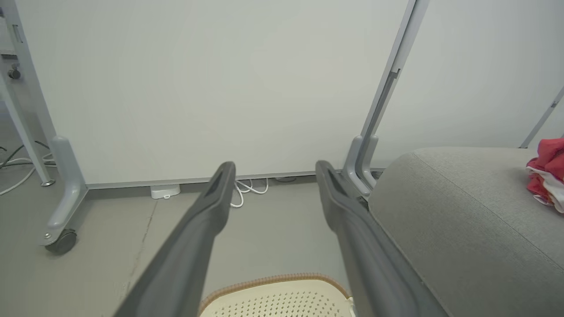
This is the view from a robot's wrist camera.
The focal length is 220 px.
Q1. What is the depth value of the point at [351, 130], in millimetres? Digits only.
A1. 814

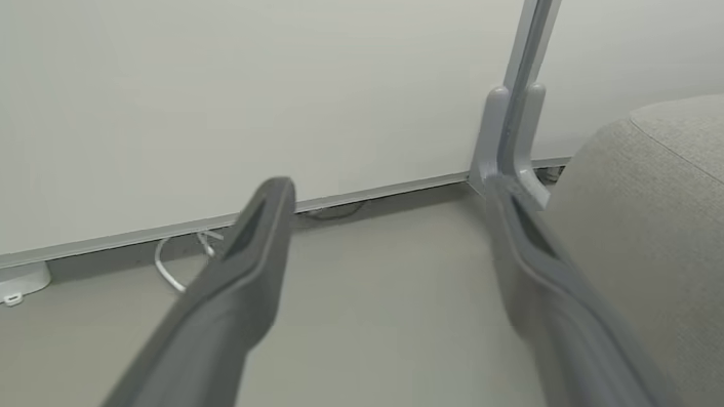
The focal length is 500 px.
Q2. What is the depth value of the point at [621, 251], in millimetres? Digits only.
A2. 497

